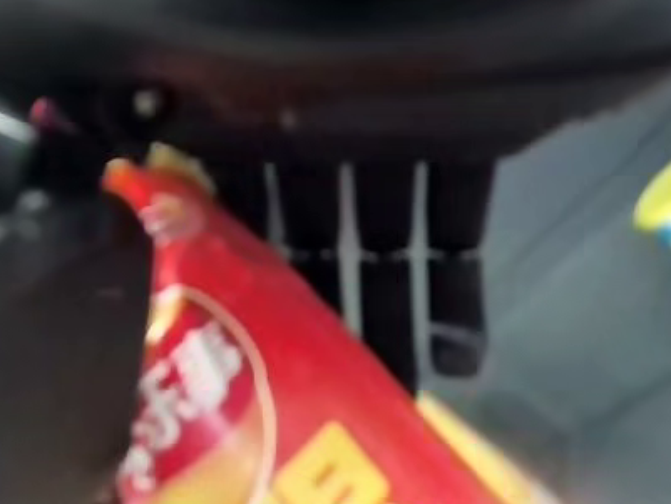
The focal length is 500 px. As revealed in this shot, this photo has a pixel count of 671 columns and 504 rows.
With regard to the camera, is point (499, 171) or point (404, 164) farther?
point (499, 171)

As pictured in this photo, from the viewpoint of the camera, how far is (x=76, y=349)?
0.070 m

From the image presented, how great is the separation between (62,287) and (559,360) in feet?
1.952

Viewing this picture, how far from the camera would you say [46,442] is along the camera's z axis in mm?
70

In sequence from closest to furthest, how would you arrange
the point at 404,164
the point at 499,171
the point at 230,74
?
the point at 230,74
the point at 404,164
the point at 499,171

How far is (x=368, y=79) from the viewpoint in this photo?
2.35 inches

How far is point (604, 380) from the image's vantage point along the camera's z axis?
1.792ft

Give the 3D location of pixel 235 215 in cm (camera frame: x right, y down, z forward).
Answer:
(-2.3, -0.8, 11.6)

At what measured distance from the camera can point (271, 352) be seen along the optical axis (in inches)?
3.55

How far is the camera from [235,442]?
8.6 cm

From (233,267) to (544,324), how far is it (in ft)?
1.755

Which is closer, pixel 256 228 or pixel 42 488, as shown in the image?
pixel 42 488

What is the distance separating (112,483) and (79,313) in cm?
3.4

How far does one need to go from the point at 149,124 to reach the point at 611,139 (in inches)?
18.70

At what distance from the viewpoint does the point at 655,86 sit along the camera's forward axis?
6.4 cm

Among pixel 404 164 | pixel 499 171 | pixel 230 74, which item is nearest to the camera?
pixel 230 74

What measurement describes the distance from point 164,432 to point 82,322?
30 mm

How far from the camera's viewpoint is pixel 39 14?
0.177ft

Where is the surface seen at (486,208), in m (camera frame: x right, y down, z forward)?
(0.036, -0.010, 0.118)

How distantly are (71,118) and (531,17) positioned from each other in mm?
56

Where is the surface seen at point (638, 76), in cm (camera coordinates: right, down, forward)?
(3.7, -2.1, 6.0)

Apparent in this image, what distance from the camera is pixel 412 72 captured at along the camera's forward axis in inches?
2.33

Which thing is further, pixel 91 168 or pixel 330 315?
pixel 330 315
